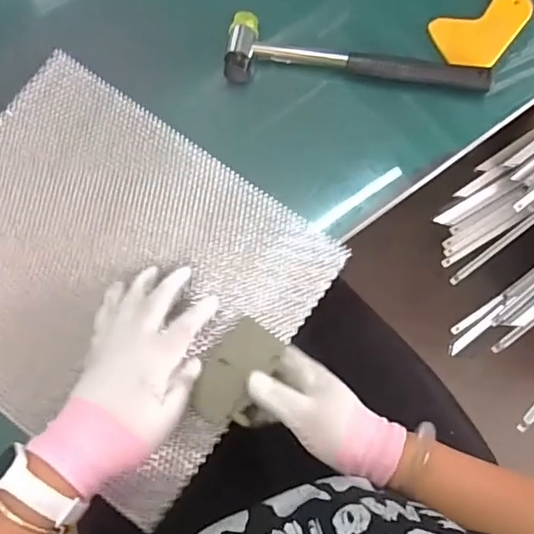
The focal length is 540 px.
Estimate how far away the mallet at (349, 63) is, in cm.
49.5
